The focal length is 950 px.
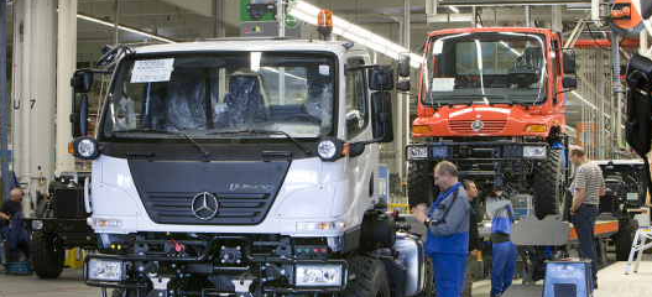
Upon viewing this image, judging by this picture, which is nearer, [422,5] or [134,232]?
[134,232]

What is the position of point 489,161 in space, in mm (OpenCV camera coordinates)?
(2046, 163, 11920)

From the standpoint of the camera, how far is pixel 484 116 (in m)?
11.9

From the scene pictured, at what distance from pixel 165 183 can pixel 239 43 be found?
47.9 inches

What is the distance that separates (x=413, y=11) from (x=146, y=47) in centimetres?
1920

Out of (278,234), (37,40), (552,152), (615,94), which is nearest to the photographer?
(278,234)

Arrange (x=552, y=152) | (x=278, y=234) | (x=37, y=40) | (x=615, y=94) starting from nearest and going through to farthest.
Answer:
(x=278, y=234) < (x=552, y=152) < (x=37, y=40) < (x=615, y=94)

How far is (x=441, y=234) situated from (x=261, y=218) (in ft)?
6.77

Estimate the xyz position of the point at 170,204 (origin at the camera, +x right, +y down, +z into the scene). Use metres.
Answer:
(-1.09, 0.39, 6.66)

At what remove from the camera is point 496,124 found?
11867mm

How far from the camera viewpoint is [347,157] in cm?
673

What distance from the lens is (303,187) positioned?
21.3ft

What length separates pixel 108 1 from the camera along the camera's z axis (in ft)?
83.3

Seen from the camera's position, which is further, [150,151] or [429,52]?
[429,52]

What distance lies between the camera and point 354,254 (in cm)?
740

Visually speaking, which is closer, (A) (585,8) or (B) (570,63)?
(B) (570,63)

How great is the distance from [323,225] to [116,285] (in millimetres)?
1527

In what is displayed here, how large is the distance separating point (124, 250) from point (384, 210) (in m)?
2.15

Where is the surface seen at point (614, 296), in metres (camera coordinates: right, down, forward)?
(3.55, 1.82, 11.69)

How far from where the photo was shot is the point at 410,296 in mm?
7933

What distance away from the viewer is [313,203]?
6483 mm

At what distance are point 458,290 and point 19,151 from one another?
39.2ft

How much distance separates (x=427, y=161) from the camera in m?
12.2
